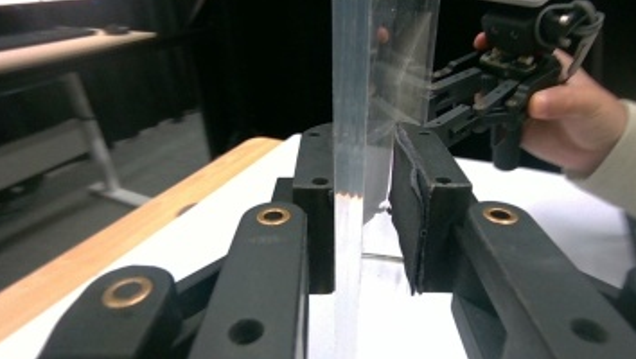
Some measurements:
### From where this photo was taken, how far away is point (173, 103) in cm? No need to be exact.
265cm

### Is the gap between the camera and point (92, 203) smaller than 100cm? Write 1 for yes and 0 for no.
0

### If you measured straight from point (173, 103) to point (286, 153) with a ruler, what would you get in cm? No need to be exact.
222cm

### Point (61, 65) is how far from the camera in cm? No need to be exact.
109cm

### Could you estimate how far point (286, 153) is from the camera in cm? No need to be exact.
67cm

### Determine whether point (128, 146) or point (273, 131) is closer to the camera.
point (273, 131)

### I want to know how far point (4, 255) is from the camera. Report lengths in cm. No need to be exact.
156cm

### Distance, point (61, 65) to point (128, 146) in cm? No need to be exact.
144cm

